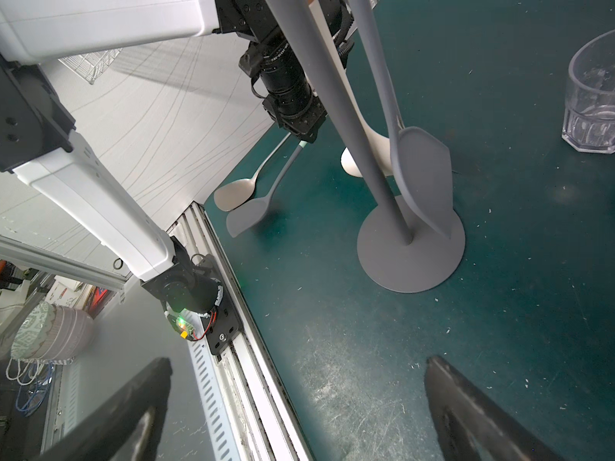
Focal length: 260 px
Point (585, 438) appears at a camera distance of 23.2 cm.
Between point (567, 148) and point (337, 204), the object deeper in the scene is point (337, 204).
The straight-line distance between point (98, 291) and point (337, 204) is 74.2 cm.
